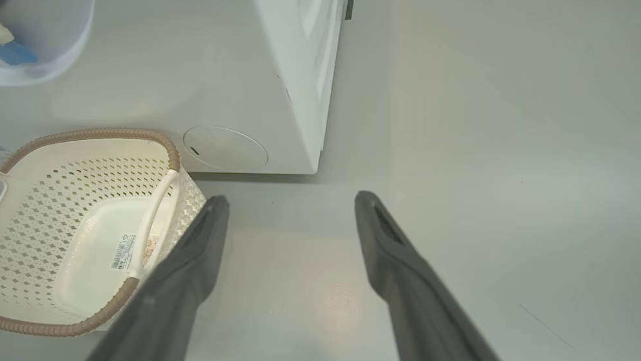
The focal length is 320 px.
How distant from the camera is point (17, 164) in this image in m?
0.382

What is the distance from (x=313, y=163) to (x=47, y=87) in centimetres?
30.4

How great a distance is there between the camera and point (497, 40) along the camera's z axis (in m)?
0.507

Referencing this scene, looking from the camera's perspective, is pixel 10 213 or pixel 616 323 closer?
pixel 616 323

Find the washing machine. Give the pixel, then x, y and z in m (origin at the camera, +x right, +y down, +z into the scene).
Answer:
(215, 46), at (-0.084, -0.107, 0.239)

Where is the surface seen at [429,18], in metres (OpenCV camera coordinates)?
(0.192, -0.286, 0.557)

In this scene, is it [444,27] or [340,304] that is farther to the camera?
[444,27]

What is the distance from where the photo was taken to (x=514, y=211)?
1.235ft

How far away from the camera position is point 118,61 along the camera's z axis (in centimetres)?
26.2

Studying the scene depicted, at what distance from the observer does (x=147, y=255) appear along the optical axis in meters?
0.296

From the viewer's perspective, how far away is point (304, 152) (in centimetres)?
36.4

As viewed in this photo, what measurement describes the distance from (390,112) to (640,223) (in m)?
0.301

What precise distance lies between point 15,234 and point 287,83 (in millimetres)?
433

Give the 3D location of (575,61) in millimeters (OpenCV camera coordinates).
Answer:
(364, -170, 463)

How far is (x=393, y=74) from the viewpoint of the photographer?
1.666ft

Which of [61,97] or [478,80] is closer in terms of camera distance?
[61,97]

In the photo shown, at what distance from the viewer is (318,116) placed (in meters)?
0.391

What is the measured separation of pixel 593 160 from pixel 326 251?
33.4 cm
